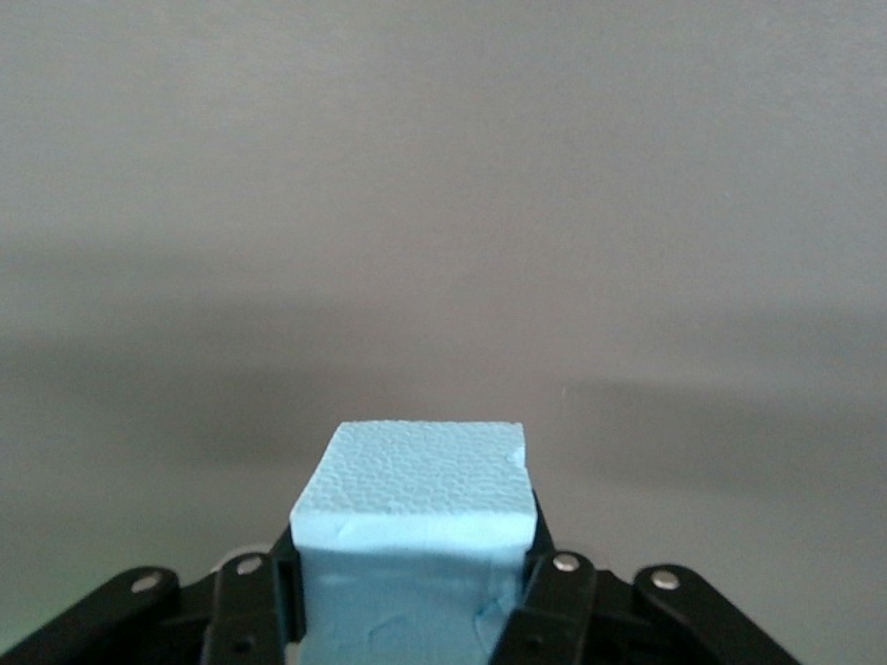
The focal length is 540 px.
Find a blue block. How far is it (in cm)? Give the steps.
Position in the image: (413, 513)
Edges: (294, 543), (531, 543)
Span in pixels = 531 − 294 = 237 px
True span ≈ 5.5 cm
Distance = focal length × true span ÷ span in pixels = 540 × 5.5 ÷ 237 = 12.5 cm
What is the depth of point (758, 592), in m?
0.405
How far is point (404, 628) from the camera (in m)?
0.126
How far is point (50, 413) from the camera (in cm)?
43.3
